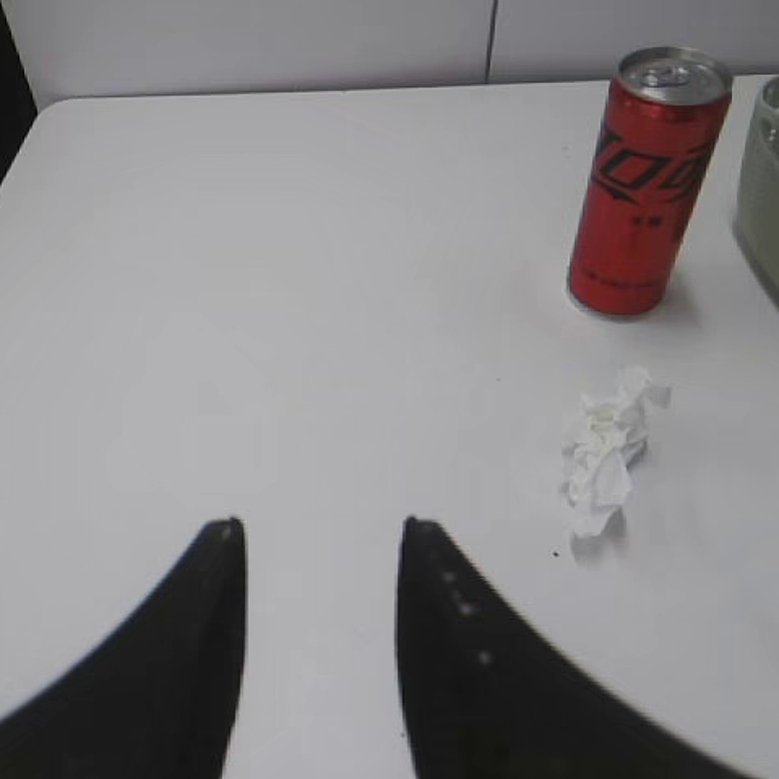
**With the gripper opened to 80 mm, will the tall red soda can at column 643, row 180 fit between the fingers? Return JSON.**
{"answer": true}

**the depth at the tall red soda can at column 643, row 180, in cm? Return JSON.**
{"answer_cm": 40.2}

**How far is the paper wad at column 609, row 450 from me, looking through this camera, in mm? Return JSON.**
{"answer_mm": 376}

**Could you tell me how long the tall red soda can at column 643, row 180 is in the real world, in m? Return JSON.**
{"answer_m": 0.144}

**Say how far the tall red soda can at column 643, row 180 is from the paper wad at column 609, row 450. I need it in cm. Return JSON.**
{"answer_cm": 13.7}

